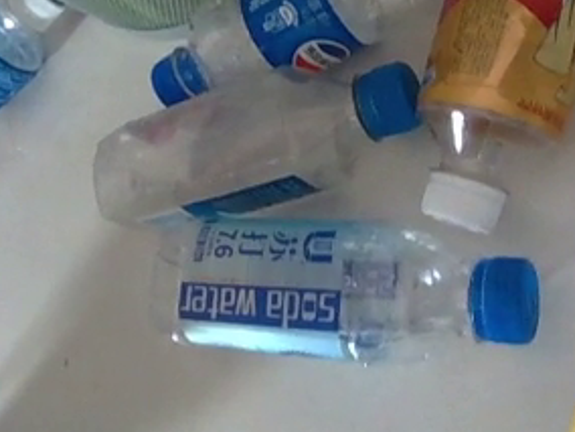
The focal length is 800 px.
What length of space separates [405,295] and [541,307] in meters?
0.064

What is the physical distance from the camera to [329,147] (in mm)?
350

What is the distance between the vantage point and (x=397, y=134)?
37.4 centimetres

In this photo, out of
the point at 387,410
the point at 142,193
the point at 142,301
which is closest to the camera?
the point at 387,410

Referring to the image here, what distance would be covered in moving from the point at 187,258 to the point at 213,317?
0.030 meters

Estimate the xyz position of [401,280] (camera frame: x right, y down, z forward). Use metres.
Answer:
(0.042, 0.024, 0.303)

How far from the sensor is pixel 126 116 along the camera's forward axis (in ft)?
1.525

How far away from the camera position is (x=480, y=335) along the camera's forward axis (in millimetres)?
302

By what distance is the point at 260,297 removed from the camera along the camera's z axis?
326 millimetres

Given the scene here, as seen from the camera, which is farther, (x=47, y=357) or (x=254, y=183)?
(x=47, y=357)

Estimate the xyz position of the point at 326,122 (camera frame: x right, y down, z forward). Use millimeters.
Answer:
(17, -41, 346)

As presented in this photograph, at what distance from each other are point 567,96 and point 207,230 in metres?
0.157

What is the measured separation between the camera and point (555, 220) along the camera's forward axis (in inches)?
13.05

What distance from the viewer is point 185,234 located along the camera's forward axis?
35.7 centimetres

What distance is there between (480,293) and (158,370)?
18.8 centimetres

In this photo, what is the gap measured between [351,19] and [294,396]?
173 millimetres

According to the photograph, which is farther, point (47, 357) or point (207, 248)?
point (47, 357)

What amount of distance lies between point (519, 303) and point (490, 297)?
0.010m

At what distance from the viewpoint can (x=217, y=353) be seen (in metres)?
0.399

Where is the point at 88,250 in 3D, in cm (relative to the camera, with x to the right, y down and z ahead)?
(-11.5, 1.9, 45.6)

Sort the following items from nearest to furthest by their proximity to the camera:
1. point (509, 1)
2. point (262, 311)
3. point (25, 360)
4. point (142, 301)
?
point (509, 1), point (262, 311), point (142, 301), point (25, 360)

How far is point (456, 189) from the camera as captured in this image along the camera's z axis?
0.311 m

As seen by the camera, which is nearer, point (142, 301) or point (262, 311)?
point (262, 311)
